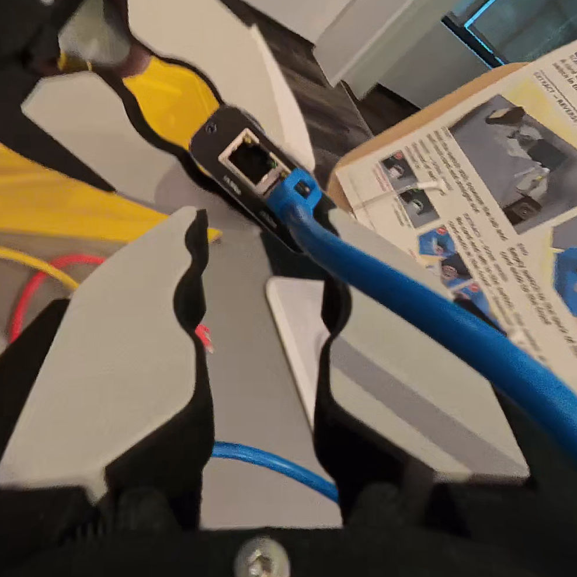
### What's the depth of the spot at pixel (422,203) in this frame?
approx. 42.9 cm

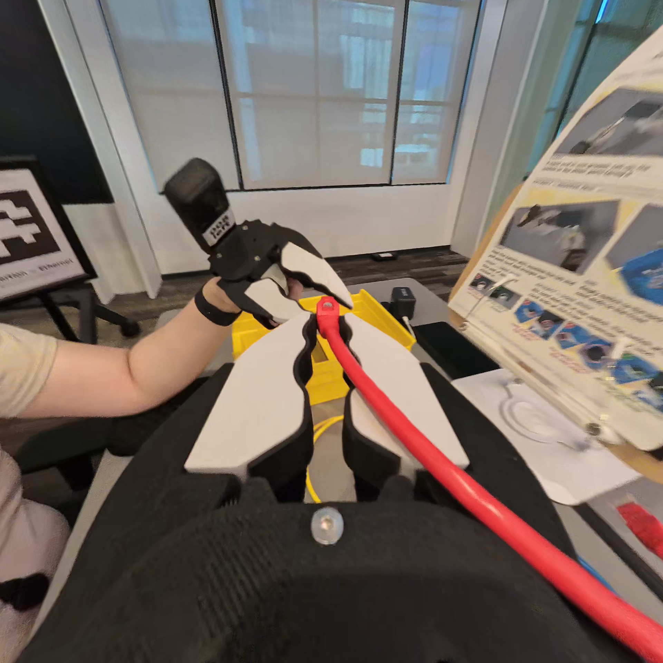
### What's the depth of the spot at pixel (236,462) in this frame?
approx. 6.5 cm

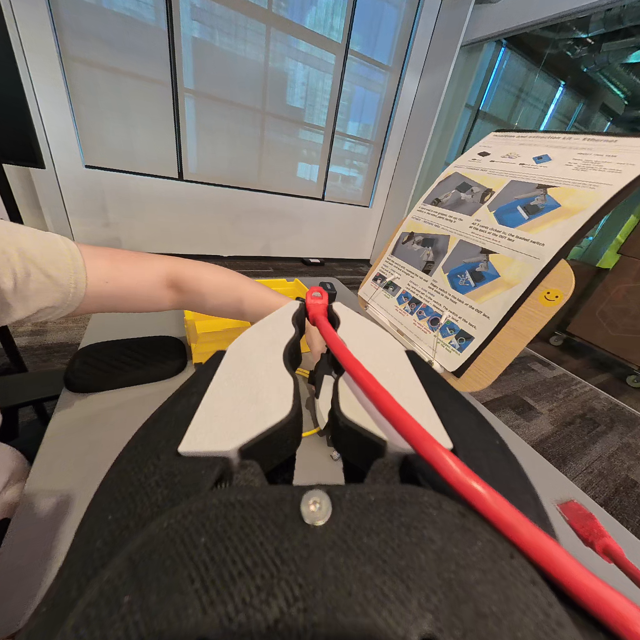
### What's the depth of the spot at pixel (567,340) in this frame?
approx. 279.9 cm

